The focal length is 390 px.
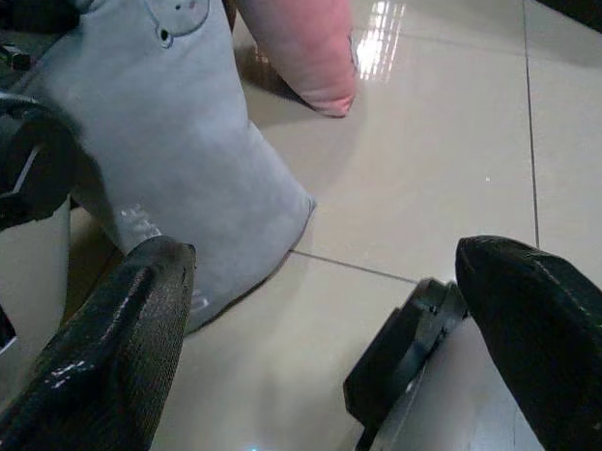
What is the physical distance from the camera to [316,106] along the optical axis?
680mm

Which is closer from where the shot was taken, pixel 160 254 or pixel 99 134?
pixel 160 254

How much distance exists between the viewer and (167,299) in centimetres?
7.9

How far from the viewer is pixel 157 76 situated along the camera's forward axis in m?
0.316

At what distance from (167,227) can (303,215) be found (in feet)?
0.679

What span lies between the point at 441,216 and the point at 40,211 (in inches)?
19.13

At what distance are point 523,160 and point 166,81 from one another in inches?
22.00

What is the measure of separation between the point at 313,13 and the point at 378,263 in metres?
0.356

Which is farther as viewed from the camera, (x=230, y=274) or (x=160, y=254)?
(x=230, y=274)

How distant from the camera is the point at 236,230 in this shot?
43.5 centimetres

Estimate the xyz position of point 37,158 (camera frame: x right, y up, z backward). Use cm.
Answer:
(-17.9, 4.5, -26.2)

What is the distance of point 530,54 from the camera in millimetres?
768

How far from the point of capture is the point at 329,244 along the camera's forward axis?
542 millimetres

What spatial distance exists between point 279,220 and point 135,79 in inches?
9.31

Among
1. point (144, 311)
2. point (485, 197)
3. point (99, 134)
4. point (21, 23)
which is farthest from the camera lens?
point (485, 197)

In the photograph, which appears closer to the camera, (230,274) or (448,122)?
(230,274)

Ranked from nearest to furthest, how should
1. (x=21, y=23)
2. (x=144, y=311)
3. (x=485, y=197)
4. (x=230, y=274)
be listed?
(x=144, y=311), (x=21, y=23), (x=230, y=274), (x=485, y=197)

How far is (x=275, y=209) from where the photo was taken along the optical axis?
0.476 m

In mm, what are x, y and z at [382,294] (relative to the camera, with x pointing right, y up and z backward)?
(104, -88, -504)

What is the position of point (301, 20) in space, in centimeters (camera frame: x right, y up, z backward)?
(0.1, 28.6, -54.4)

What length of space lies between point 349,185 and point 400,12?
487mm

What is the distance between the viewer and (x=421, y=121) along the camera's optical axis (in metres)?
0.669

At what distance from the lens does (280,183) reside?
0.475 meters
